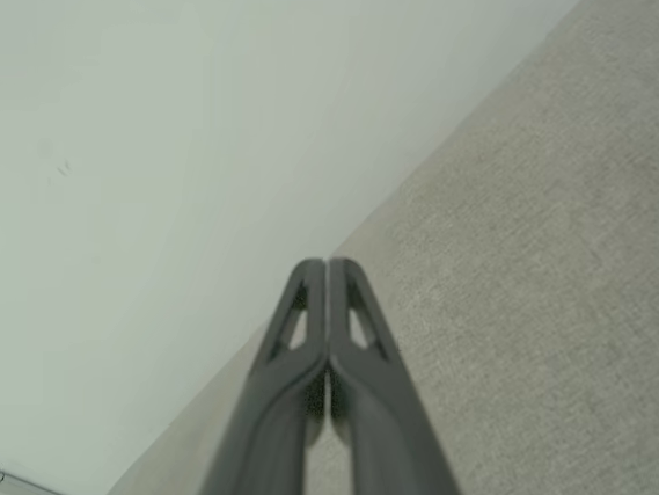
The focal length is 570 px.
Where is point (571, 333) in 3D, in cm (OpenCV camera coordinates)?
(9.7, 3.4, 22.9)

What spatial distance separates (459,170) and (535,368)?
18.8cm

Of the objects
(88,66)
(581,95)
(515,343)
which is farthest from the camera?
(88,66)

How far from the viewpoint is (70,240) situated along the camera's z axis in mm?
735

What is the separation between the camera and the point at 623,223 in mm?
239

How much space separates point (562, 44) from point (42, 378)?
83.7 cm

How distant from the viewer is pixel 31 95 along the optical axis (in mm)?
639

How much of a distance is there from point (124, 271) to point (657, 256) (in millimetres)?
673

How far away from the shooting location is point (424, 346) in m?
0.304

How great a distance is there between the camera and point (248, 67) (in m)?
0.619

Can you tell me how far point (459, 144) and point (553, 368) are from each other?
0.229 metres

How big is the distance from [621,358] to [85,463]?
979 millimetres

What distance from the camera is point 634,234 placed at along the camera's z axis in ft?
0.758

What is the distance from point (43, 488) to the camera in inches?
39.94

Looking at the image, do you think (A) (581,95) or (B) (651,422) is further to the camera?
(A) (581,95)

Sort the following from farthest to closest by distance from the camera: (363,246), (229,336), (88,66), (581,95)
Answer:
(229,336) → (88,66) → (363,246) → (581,95)

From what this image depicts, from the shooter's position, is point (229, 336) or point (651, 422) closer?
point (651, 422)

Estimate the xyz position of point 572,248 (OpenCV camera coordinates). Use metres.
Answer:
(0.108, 0.000, 0.255)

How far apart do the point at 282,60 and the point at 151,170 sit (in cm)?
20.8

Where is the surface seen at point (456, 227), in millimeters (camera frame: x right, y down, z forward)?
(78, -12, 348)

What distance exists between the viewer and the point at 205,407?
548mm

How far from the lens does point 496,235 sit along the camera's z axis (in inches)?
12.12

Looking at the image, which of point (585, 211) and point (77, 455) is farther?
point (77, 455)
